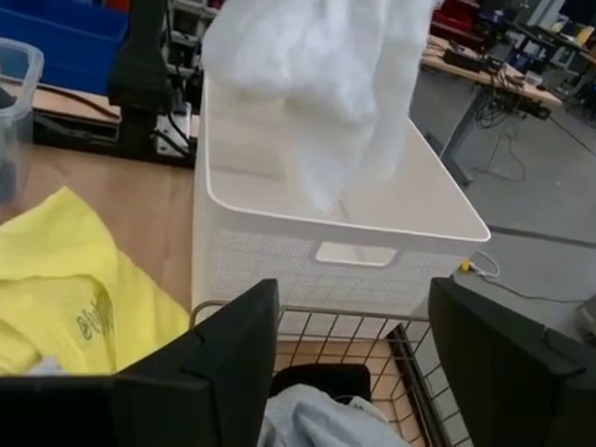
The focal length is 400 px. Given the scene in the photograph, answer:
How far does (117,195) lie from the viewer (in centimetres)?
59.9

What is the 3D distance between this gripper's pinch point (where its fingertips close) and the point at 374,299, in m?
0.344

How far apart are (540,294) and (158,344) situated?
242.4cm

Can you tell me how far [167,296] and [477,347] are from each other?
43.2 centimetres

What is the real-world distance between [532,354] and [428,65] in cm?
251.3

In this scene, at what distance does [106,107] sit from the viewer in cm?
75.8

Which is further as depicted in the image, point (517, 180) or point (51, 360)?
point (517, 180)

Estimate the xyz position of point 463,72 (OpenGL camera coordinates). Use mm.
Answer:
(982, 892, -2331)

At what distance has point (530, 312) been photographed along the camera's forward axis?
6.897 ft

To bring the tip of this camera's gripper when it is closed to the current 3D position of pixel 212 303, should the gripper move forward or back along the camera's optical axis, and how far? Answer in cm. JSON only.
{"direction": "forward", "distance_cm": 25.1}

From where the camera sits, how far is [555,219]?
3.076 meters

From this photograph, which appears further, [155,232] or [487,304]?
[155,232]

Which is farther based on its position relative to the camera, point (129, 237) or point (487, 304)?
point (129, 237)

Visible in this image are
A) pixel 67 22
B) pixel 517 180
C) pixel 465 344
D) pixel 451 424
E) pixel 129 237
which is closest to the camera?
pixel 465 344

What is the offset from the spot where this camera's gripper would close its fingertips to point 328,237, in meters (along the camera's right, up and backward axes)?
(0.013, 0.007, -0.247)

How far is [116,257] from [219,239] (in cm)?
15.4

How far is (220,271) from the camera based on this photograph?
1.216ft

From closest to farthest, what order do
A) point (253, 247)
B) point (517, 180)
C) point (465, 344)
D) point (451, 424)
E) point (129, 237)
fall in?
1. point (465, 344)
2. point (253, 247)
3. point (451, 424)
4. point (129, 237)
5. point (517, 180)

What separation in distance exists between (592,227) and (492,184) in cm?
91.5

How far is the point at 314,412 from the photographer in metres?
0.295

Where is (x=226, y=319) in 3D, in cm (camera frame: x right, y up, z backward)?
(-1.4, -1.9, -7.8)

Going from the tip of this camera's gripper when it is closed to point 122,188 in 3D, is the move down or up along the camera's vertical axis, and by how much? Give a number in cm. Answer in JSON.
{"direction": "up", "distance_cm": 7.3}

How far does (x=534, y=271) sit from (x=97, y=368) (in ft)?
8.658

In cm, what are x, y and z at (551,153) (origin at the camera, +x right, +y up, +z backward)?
(279.4, 77.2, -428.3)

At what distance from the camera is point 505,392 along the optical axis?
69mm

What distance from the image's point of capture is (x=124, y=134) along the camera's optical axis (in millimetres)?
644

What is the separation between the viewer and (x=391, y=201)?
1.877 ft
